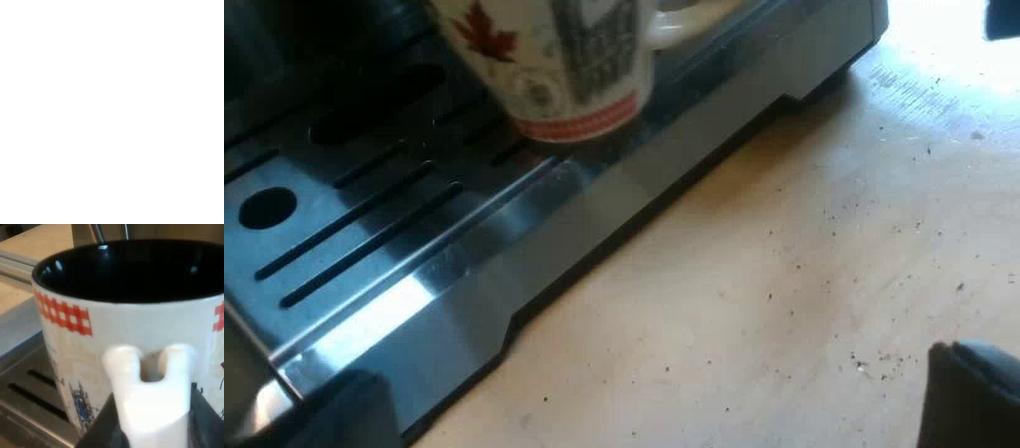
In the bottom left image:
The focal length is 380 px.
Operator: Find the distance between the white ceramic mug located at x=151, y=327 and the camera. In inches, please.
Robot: 4.4 inches
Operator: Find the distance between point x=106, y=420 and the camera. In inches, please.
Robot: 3.6 inches
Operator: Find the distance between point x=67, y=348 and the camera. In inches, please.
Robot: 5.1 inches
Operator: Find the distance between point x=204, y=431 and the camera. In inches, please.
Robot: 3.2 inches
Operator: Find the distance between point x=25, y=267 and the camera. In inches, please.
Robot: 20.9 inches
